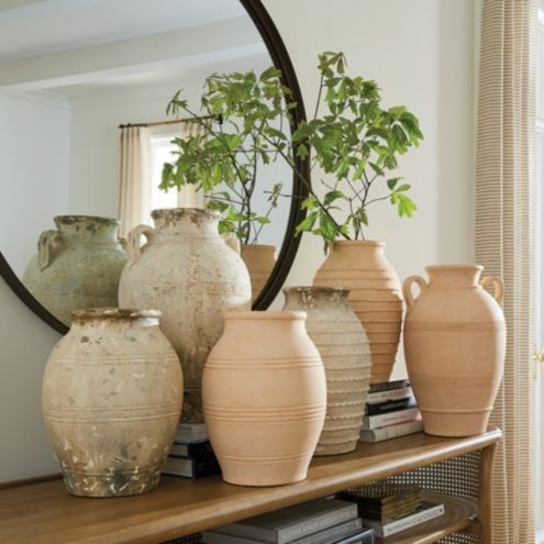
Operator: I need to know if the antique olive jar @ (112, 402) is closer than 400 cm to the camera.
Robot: Yep
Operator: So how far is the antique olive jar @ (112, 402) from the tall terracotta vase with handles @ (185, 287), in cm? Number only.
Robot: 39
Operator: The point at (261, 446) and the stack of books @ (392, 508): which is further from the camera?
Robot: stack of books @ (392, 508)
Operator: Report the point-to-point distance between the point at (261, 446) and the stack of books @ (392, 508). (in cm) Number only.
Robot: 71
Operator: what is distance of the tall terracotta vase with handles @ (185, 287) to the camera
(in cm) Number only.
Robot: 291
